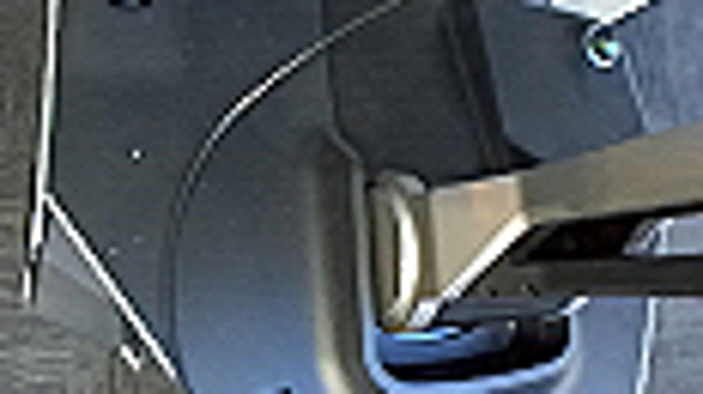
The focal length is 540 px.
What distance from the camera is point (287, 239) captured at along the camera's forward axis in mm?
429

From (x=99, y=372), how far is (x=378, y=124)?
1.412ft

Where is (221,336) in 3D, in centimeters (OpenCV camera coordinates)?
(-9.2, 9.9, 38.9)

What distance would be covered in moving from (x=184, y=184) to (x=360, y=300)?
157 mm

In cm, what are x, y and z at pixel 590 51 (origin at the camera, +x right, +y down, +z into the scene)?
(29.0, -17.6, 64.6)

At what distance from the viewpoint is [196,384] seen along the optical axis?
0.375 metres

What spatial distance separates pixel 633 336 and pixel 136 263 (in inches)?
18.68

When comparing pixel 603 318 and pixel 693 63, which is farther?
pixel 693 63

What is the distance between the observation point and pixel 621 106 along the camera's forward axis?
0.649 metres

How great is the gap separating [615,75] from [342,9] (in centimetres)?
35.0

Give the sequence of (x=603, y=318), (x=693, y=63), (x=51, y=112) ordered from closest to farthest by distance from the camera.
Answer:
1. (x=51, y=112)
2. (x=603, y=318)
3. (x=693, y=63)

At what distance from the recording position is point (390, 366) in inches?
18.38

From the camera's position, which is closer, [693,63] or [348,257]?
[348,257]

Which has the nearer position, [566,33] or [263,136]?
[263,136]

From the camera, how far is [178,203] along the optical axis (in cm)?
40.4

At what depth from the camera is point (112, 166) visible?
39.5 cm

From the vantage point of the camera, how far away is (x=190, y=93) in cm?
43.5

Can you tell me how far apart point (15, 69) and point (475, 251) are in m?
0.595

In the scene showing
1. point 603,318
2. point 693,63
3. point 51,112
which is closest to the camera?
point 51,112

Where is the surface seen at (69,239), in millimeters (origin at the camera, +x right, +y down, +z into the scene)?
(-192, 29, 375)

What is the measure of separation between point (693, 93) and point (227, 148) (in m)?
1.117

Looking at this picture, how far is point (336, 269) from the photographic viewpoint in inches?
16.66

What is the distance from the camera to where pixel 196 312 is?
0.388 meters
